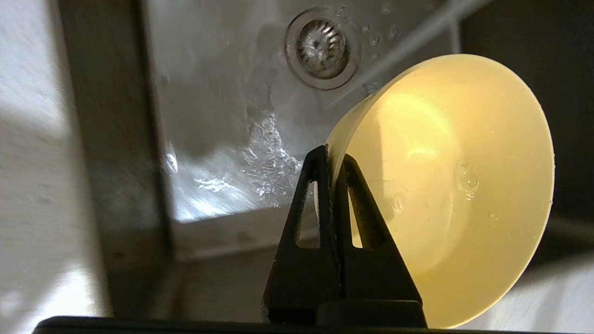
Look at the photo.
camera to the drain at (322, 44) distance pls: around 452 millimetres
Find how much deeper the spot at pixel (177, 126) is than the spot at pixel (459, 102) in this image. around 243 millimetres
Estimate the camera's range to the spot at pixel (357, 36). around 464 millimetres
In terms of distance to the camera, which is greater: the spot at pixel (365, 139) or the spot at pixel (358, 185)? the spot at pixel (365, 139)
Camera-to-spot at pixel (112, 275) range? around 198 millimetres
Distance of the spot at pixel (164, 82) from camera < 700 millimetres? yes
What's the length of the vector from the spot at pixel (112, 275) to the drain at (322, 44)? around 394 millimetres
